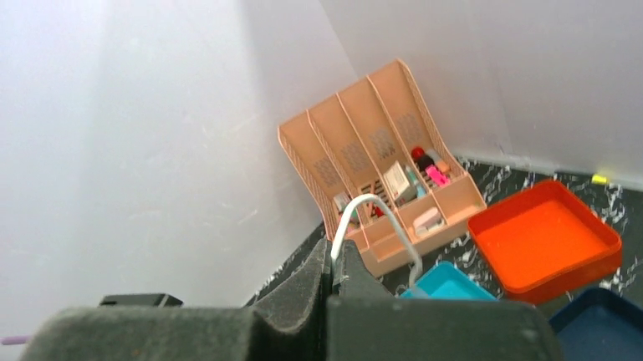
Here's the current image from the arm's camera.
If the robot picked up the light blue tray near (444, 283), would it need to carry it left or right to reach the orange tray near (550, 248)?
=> right
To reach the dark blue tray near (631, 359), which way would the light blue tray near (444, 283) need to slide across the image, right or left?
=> right
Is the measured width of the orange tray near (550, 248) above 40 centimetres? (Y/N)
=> N
